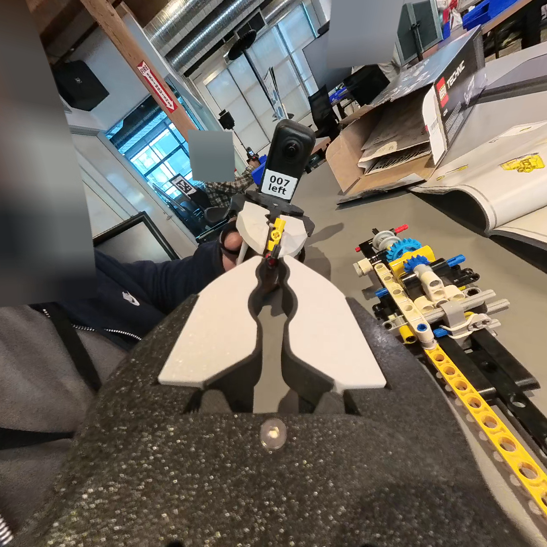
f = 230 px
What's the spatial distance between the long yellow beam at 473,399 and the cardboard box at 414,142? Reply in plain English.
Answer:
Around 38.7cm.
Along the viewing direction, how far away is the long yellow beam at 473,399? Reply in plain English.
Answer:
It's about 10.5cm away.
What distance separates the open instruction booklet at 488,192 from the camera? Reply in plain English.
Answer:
17.5cm, roughly.
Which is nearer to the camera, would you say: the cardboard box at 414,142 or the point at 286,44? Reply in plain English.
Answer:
That would be the cardboard box at 414,142.
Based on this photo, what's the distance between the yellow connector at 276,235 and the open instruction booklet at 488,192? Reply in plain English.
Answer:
I get 16.5cm.
